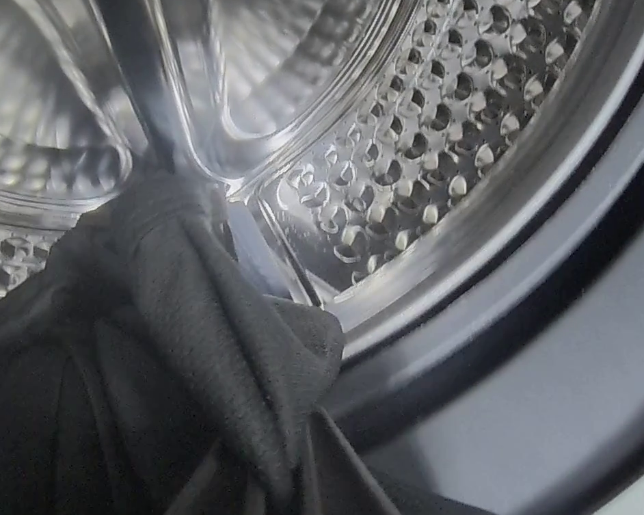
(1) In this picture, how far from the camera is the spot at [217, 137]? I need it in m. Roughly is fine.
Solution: 0.28 m.
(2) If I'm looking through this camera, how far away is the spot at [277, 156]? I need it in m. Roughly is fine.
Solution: 0.32 m.
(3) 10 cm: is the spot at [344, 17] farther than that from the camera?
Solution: Yes.
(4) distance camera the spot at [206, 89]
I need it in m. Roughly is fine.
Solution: 0.25 m.
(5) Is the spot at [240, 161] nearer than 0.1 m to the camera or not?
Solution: No.
